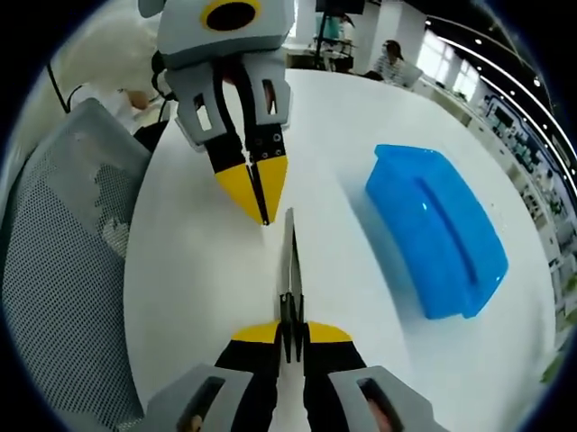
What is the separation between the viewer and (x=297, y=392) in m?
0.095

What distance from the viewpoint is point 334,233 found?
0.161 meters

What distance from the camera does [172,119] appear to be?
0.884 ft

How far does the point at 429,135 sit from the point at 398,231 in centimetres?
35.3

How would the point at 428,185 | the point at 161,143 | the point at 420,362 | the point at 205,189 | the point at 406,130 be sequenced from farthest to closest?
the point at 406,130, the point at 161,143, the point at 428,185, the point at 205,189, the point at 420,362

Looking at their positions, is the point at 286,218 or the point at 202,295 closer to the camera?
the point at 202,295

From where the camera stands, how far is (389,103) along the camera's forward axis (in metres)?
0.388

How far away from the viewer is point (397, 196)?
145 mm

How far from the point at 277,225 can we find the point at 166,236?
0.340ft

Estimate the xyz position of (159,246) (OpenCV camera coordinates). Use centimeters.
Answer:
(-11.9, 1.4, 14.2)

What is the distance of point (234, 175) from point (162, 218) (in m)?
0.103

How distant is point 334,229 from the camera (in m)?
0.163

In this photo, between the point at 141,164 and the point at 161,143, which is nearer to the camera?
the point at 141,164

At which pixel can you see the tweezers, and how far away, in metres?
[290, 270], 0.142 metres

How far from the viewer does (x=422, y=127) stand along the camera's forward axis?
1.090 ft

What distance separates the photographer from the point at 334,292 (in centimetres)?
13.5

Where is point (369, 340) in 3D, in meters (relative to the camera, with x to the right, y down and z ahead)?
(0.058, 0.082, 0.116)

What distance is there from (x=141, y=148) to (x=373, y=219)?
0.320m
